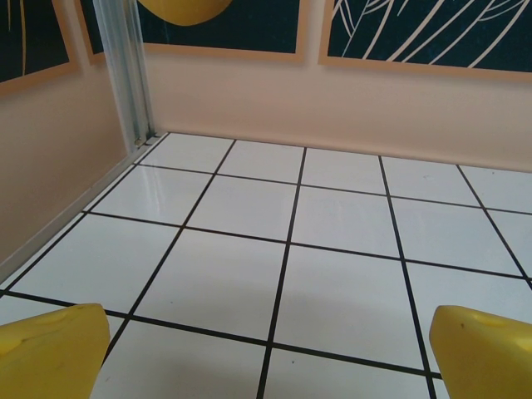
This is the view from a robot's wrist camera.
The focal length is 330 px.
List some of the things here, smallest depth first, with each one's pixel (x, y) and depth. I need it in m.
1. framed wall art: [36, 46]; 0.335 m
2. framed wall art: [492, 39]; 0.385 m
3. framed wall art: [86, 13]; 0.392 m
4. framed wall art: [247, 29]; 0.430 m

